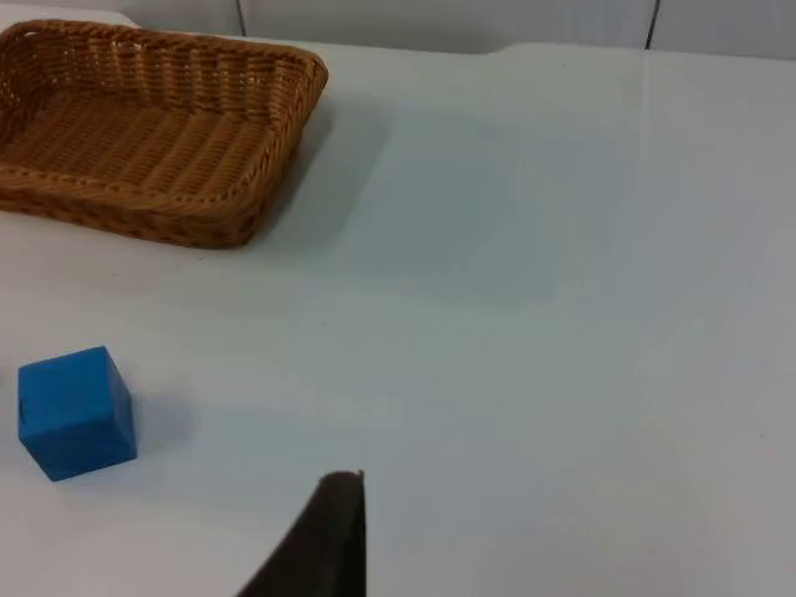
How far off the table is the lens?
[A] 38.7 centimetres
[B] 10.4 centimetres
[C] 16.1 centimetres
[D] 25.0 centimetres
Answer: A
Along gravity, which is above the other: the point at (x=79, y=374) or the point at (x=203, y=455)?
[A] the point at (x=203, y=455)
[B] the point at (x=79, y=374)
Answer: B
